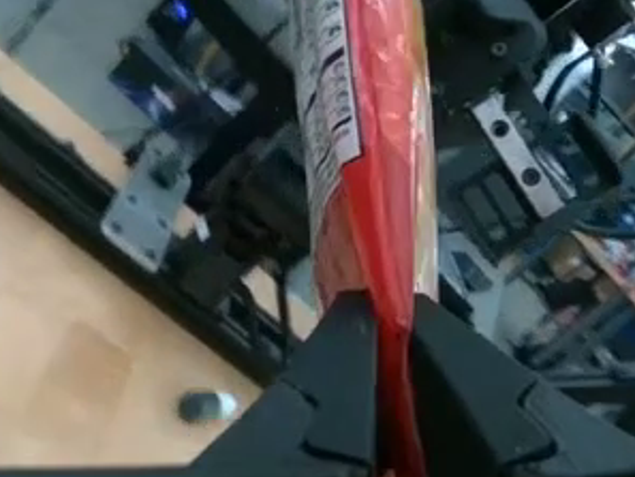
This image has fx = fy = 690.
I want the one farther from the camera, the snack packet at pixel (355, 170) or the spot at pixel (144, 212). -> The spot at pixel (144, 212)
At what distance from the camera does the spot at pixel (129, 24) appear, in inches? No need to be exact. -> 136 in
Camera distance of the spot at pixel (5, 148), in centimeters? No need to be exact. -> 47 cm
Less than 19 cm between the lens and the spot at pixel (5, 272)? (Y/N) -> N
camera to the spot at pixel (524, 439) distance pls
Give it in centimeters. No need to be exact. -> 6 cm
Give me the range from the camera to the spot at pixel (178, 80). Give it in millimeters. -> 2975 mm
